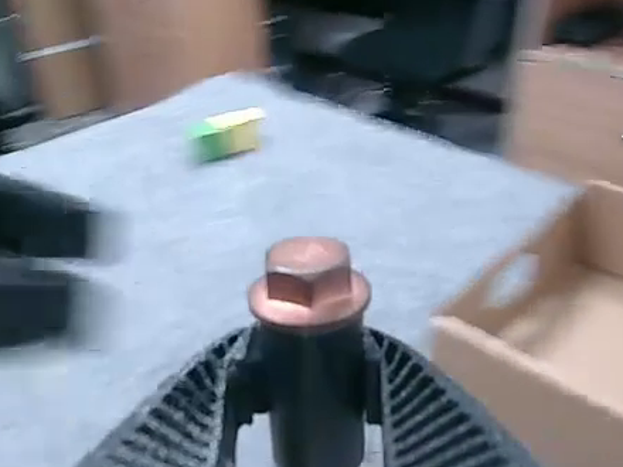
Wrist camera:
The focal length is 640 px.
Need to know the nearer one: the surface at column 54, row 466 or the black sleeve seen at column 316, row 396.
The black sleeve seen at column 316, row 396

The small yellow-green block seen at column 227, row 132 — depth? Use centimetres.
61.4 centimetres

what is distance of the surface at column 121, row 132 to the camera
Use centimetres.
68.9 centimetres

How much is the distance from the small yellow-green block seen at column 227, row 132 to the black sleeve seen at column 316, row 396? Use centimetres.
51.6 centimetres

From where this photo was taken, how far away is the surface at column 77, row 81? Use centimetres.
237.6 centimetres

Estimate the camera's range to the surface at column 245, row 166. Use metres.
0.599 metres

